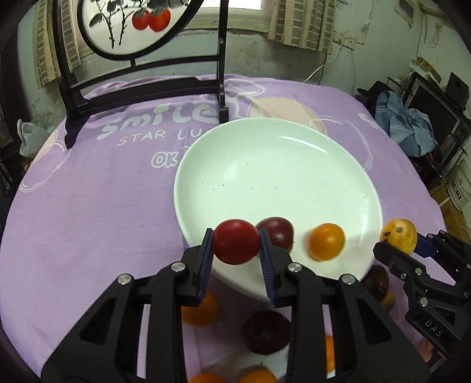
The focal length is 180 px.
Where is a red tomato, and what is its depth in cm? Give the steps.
Pixel: (236, 239)
Edges: (212, 242), (260, 242)
Size in the image = 260 − 212 = 48 px
Real size ≈ 2.9 cm
Distance from the camera = focal length × real size ÷ size in the image = 180 × 2.9 ÷ 48 = 10.9 cm
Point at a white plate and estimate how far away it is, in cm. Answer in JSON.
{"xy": [249, 169], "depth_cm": 23.4}
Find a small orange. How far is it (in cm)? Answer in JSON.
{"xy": [327, 237], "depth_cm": 14.6}
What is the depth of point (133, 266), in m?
0.149
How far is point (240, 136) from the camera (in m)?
0.252
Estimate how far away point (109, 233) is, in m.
0.165
